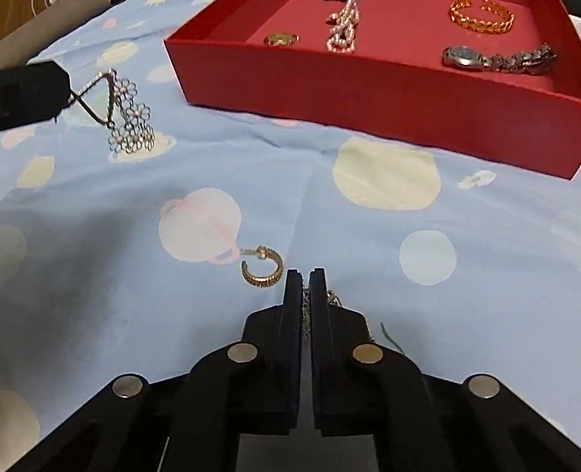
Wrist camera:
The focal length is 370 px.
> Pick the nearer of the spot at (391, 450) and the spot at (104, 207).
The spot at (391, 450) is closer.
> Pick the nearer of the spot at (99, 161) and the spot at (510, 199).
The spot at (510, 199) is closer.
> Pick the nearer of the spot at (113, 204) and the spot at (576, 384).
The spot at (576, 384) is closer.
